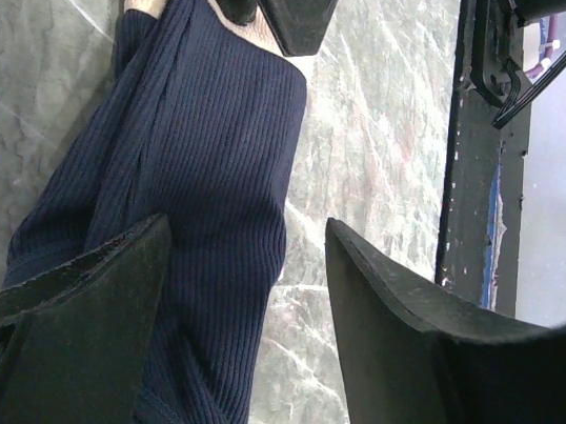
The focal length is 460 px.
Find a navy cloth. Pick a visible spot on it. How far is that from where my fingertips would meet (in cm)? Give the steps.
Where the fingertips would meet: pixel (243, 227), depth ~ 14.9 cm
Navy cloth: pixel (183, 147), depth ~ 14.3 cm
Ahead = object depth - fingertip depth = 14.3 - 14.9 = -0.6 cm
Right of the fingertips ~ -1.9 cm
Down from the fingertips ~ -2.6 cm
Total distance = sqrt(ahead**2 + right**2 + down**2) = sqrt((-0.6)**2 + (-1.9)**2 + (-2.6)**2) = 3.3 cm
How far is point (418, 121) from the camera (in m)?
0.274
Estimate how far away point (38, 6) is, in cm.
13.3
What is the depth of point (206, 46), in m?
0.148
